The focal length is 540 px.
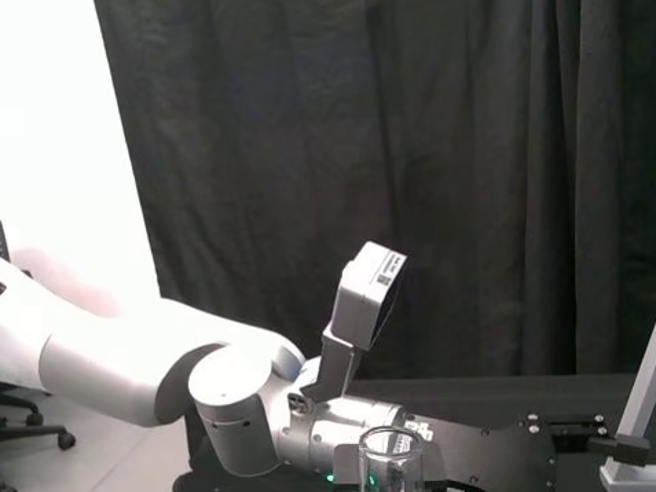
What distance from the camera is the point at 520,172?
3.321ft

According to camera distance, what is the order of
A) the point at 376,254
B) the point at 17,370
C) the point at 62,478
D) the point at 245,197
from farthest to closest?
the point at 62,478 > the point at 245,197 > the point at 17,370 > the point at 376,254

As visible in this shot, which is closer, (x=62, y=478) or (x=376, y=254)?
(x=376, y=254)

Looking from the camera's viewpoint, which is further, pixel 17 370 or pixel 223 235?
pixel 223 235

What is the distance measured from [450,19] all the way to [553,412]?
2.622 ft

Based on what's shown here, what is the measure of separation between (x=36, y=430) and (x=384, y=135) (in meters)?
1.814

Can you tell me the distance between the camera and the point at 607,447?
319 mm

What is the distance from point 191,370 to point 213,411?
0.245 feet

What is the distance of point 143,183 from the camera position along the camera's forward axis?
1395 mm

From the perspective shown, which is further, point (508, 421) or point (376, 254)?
point (508, 421)

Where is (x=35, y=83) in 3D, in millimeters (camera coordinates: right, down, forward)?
(-1232, -686, 2360)

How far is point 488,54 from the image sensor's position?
3.426 feet

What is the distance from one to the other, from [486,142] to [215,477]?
81.0 cm

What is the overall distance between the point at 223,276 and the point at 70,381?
0.956 metres

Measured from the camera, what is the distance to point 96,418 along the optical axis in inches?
90.74

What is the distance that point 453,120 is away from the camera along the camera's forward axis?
1109 mm

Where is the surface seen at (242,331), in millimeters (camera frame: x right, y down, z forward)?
(-67, 68, 430)

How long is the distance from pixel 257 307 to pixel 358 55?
642 mm

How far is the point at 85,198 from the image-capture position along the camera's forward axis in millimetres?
2405

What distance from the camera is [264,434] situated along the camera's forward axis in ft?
1.220

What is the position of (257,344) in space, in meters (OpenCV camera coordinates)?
(-0.052, 0.074, 0.408)

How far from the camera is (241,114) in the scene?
50.37 inches

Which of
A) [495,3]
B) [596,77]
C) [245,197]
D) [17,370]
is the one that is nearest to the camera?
[17,370]
